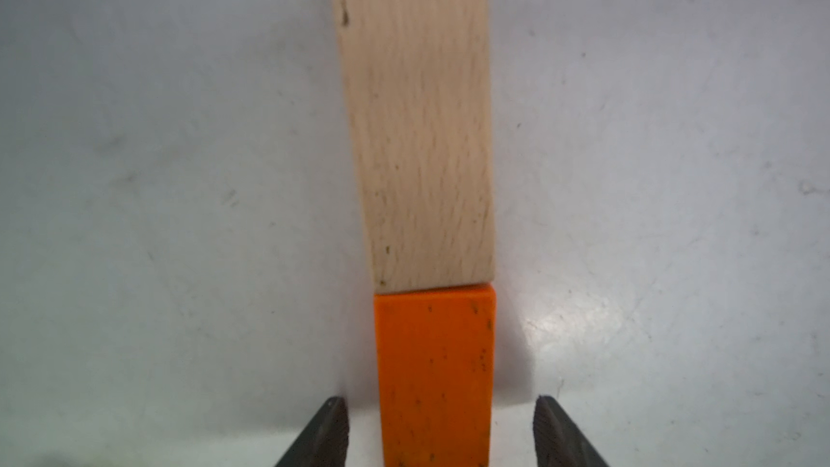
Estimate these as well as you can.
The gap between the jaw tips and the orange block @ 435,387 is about 2.1 centimeters.
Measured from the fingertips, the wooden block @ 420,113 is 7.8 centimeters away.
